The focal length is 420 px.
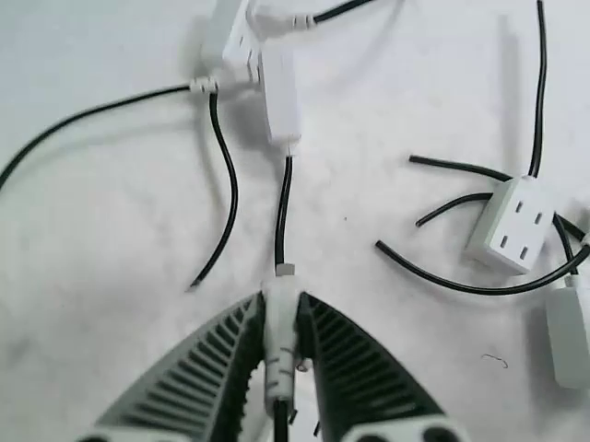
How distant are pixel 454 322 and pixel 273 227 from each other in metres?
0.112

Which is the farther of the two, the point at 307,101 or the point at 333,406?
the point at 307,101

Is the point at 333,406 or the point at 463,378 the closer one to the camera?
the point at 333,406

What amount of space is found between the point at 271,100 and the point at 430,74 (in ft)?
0.395

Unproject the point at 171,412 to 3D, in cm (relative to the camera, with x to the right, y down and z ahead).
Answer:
(-2.4, 3.7, 8.0)

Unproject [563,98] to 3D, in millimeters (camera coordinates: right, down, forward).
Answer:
(183, -83, 284)

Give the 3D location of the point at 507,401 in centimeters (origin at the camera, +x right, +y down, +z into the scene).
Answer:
(11.0, 9.3, 21.6)

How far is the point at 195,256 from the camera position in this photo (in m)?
0.230

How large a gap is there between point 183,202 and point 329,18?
0.162 metres

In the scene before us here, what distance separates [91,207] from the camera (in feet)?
0.772

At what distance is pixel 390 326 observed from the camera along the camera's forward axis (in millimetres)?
225

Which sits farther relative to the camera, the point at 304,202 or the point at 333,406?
the point at 304,202

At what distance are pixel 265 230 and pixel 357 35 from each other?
157mm

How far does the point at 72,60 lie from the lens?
26.9 centimetres

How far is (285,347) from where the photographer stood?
11.2 cm

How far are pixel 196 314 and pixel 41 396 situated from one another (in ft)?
0.268

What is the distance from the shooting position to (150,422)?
0.254 feet

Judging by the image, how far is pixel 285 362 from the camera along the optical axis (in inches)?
4.30

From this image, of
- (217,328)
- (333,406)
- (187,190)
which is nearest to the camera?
(333,406)

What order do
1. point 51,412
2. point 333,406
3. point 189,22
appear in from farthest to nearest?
point 189,22 > point 51,412 > point 333,406

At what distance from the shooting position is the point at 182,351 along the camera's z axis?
9.6cm

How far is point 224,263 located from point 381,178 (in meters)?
0.107

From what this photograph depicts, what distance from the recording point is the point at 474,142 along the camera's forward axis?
26.7 cm
